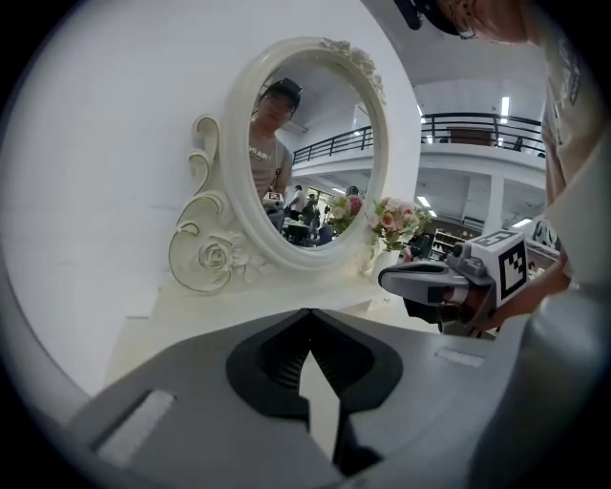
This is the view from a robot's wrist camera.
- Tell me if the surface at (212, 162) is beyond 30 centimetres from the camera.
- Nope.
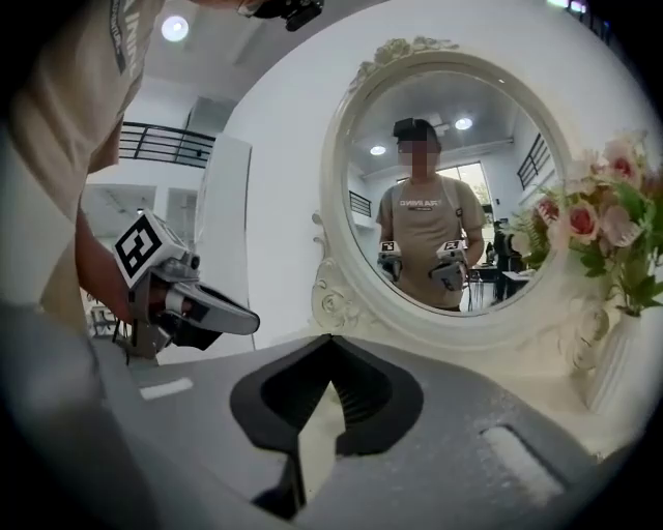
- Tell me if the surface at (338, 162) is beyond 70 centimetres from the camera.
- Nope.
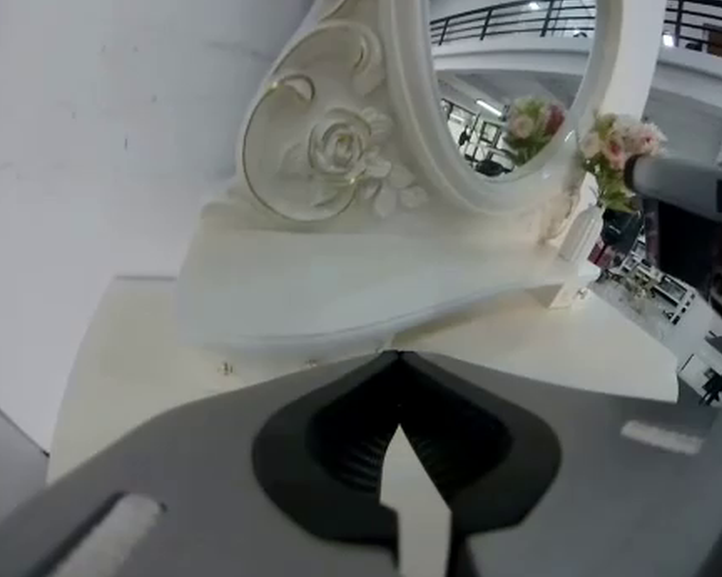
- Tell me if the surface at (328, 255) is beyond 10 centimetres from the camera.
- Yep.
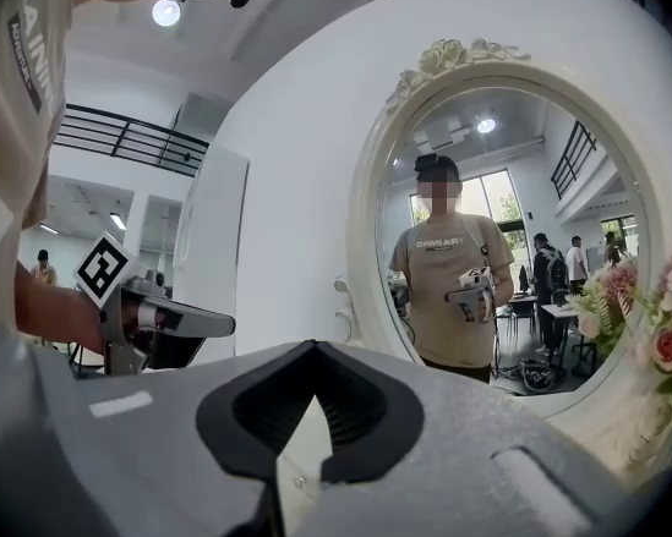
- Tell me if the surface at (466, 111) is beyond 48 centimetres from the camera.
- Nope.
